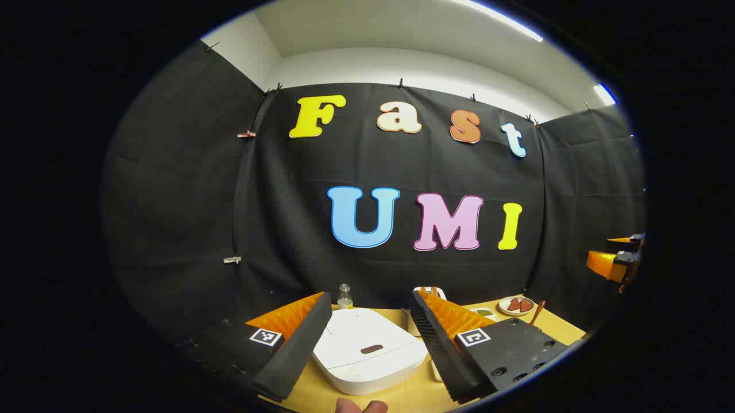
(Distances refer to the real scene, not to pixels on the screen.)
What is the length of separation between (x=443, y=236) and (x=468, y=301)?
17.89 inches

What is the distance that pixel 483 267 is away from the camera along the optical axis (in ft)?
2.49

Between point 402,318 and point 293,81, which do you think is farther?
point 293,81

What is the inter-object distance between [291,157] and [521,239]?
1.30m

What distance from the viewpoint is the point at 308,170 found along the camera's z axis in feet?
2.67

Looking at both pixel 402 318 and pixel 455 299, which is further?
pixel 455 299

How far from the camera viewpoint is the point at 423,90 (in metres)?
0.85

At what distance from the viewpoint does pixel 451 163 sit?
0.82 metres

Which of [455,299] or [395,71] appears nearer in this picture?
[455,299]

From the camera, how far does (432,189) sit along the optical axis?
0.82 metres

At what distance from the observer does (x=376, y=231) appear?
0.81 metres

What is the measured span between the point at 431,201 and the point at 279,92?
116.9 cm

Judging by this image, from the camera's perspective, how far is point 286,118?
0.83m

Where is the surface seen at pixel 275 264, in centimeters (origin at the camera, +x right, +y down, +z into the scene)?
(-45.6, 31.0, 78.3)

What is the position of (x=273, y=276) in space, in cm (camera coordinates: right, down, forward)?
(-48.2, 38.3, 77.8)

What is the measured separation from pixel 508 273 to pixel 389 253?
0.69 meters

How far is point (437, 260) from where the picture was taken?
2.605 ft
